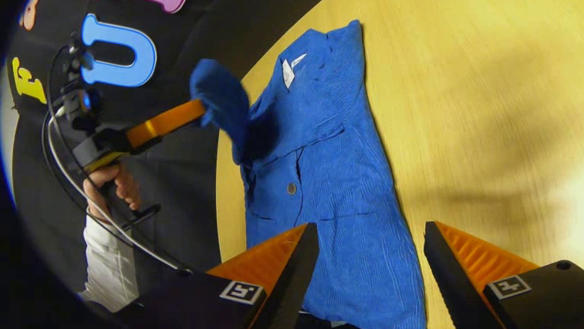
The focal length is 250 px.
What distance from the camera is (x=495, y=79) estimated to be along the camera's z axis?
175 mm

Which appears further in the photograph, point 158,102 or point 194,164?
point 194,164

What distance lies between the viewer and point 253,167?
0.618 m

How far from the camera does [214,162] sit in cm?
128.3

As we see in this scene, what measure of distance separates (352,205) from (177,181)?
1.169 m

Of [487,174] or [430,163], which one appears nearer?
[487,174]

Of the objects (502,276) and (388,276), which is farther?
(388,276)

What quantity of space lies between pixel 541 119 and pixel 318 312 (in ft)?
1.448

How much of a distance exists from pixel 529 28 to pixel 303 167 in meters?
0.420

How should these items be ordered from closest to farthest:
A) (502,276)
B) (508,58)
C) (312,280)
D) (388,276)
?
(502,276), (508,58), (388,276), (312,280)

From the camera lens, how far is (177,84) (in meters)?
0.828

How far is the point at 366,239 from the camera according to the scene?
29.7cm

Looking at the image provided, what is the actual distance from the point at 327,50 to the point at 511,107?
0.356 meters

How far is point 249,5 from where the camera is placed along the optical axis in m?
0.502

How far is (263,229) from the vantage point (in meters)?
0.531

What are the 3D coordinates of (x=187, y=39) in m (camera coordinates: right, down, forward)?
(-0.335, -0.383, 0.597)

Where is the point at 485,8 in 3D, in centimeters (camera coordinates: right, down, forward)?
(22.6, -21.3, 17.1)

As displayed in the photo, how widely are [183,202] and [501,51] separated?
1512 millimetres

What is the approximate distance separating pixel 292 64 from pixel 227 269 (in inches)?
21.64

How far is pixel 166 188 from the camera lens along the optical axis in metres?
1.235

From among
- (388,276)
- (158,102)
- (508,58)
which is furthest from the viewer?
(158,102)

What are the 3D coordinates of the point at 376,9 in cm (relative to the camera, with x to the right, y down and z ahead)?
(13.5, -31.1, 33.9)

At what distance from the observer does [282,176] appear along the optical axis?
49.0 centimetres
